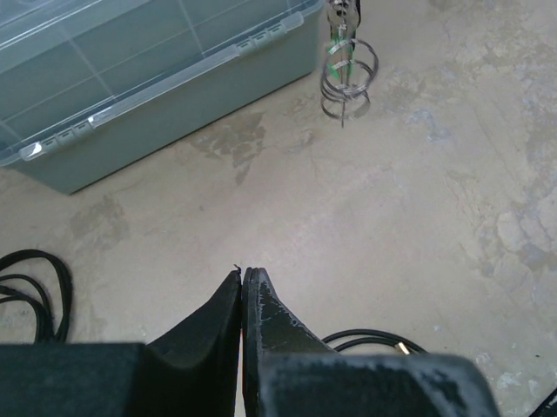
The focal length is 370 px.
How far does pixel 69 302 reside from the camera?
432 mm

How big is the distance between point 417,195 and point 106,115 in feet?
1.173

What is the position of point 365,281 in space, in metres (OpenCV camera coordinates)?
(0.090, 0.076, 0.392)

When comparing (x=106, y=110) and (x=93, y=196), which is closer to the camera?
(x=106, y=110)

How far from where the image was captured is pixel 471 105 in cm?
46.7

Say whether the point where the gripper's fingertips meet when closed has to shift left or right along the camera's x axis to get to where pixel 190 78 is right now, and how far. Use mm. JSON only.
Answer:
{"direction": "left", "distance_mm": 87}

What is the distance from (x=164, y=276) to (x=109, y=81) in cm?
22.4

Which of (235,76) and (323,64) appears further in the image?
(323,64)

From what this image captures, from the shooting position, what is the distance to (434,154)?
445mm

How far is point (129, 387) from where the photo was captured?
0.035 meters

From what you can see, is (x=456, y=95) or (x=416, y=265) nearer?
(x=416, y=265)

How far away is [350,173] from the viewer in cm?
45.2

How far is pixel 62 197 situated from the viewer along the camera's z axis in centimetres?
51.0

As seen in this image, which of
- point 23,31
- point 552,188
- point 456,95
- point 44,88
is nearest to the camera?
point 23,31

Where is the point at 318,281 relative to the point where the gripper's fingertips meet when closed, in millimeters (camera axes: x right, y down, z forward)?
(55, 53, 252)

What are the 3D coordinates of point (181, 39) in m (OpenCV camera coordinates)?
(-0.103, -0.179, 0.394)

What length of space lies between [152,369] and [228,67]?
17.21 inches

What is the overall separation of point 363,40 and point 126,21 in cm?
33.6

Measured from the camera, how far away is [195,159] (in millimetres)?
500

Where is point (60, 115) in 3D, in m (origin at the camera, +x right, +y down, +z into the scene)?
(-0.236, -0.100, 0.397)

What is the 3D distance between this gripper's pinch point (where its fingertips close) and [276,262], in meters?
0.272

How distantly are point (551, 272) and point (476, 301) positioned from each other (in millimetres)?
78

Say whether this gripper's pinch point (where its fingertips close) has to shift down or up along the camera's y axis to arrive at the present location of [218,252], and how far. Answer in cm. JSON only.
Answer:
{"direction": "down", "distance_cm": 2.6}

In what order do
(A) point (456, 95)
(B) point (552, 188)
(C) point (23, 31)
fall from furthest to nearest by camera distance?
1. (A) point (456, 95)
2. (B) point (552, 188)
3. (C) point (23, 31)

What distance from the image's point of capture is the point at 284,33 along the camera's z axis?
0.421 meters

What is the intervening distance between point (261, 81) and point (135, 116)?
167 mm

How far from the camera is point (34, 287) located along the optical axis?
1.481 feet
